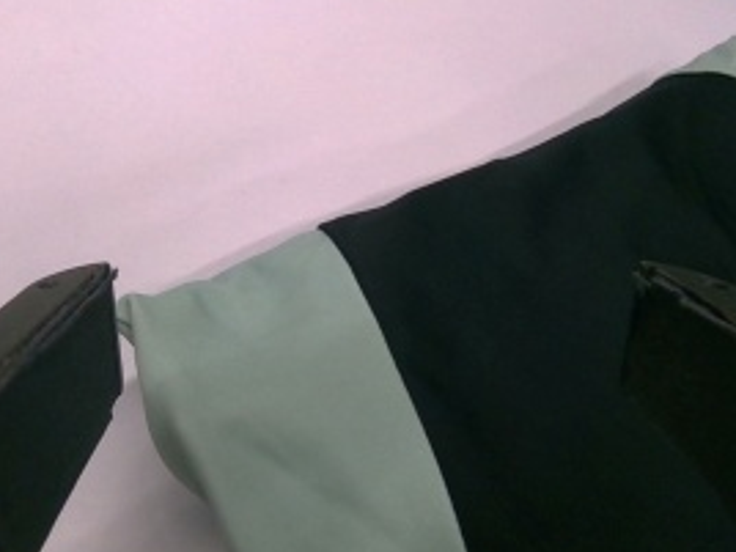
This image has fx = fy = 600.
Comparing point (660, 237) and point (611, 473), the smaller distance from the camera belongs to point (611, 473).
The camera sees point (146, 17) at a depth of 10 inches.
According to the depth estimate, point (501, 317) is 7 inches from the camera.
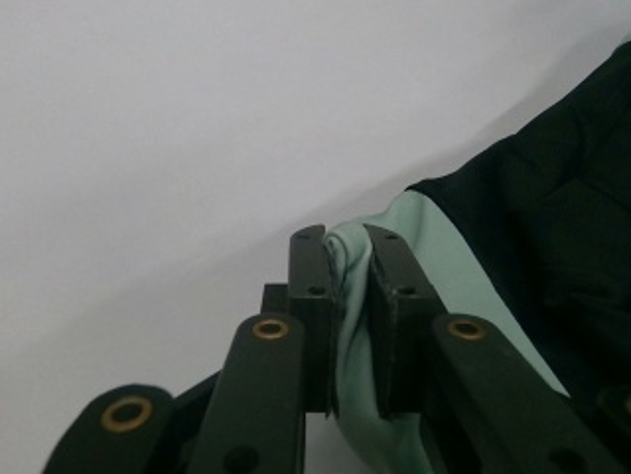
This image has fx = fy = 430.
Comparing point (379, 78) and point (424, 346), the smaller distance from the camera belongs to point (424, 346).
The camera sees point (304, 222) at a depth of 7 inches.
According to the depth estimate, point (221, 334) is 6 inches from the camera.
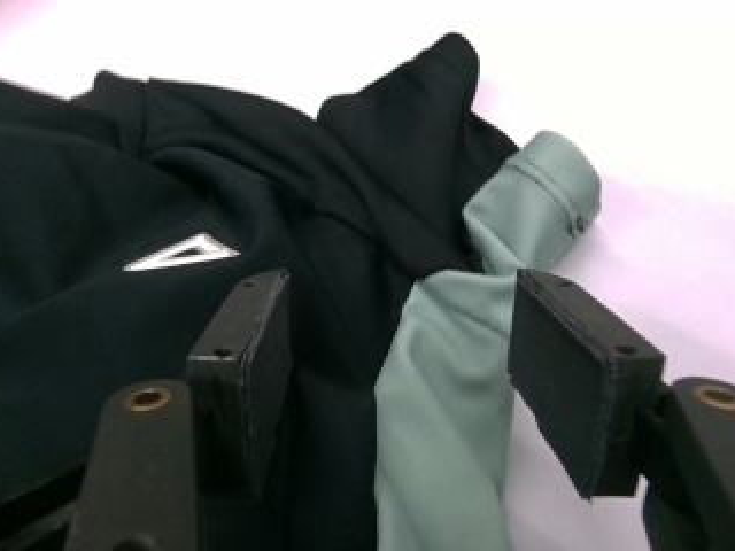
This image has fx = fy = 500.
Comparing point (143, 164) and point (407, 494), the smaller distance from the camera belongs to point (407, 494).
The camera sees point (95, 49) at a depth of 10 inches.
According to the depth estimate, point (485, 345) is 5 inches from the camera.
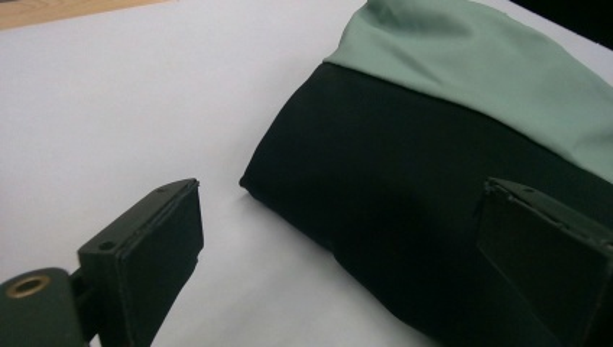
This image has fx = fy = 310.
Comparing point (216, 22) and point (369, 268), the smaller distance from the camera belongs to point (369, 268).
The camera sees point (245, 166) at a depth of 8 inches.
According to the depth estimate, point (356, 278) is 6 inches from the camera.
